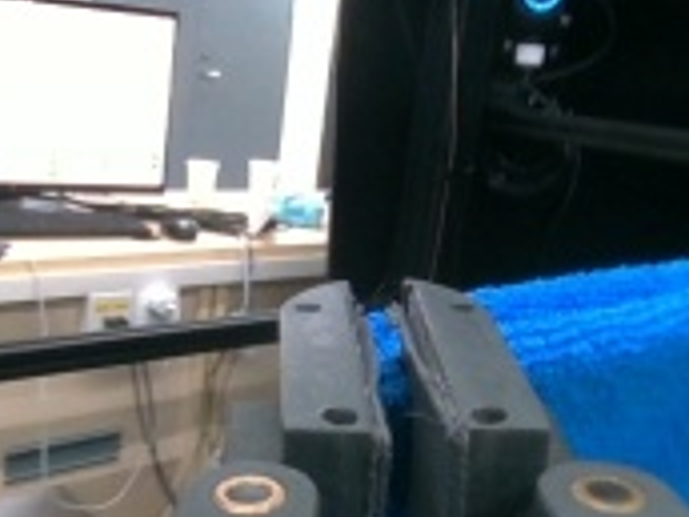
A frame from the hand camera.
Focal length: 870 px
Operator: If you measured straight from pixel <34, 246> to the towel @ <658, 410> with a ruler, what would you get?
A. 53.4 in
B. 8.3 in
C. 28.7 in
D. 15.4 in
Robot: A. 53.4 in
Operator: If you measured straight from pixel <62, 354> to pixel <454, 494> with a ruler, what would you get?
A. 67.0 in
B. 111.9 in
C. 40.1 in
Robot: C. 40.1 in
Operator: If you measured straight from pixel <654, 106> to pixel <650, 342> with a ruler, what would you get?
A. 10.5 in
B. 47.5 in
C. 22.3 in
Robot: B. 47.5 in
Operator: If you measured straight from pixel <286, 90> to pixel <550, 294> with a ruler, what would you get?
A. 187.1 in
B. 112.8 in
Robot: A. 187.1 in
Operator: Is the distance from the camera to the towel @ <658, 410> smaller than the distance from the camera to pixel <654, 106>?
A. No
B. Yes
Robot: B. Yes
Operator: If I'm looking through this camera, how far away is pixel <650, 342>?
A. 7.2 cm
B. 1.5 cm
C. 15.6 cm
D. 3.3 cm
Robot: C. 15.6 cm
